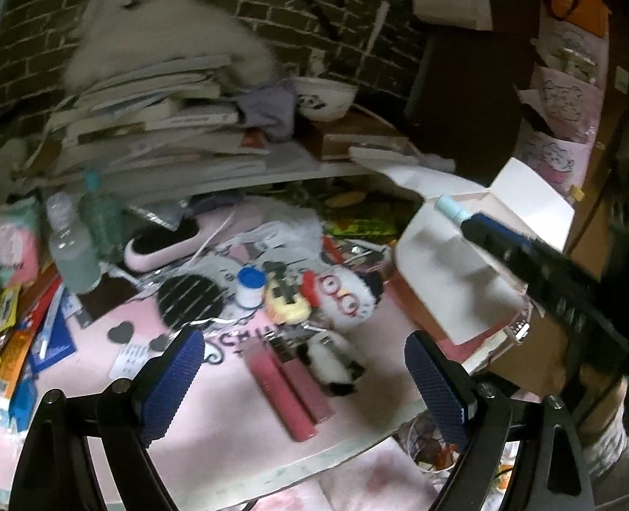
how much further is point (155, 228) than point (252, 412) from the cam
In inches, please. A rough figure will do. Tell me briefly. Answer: About 3 inches further away.
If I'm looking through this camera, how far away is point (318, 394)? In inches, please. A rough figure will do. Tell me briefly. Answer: Roughly 8 inches from the viewpoint.
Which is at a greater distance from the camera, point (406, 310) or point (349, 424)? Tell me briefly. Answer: Probably point (406, 310).
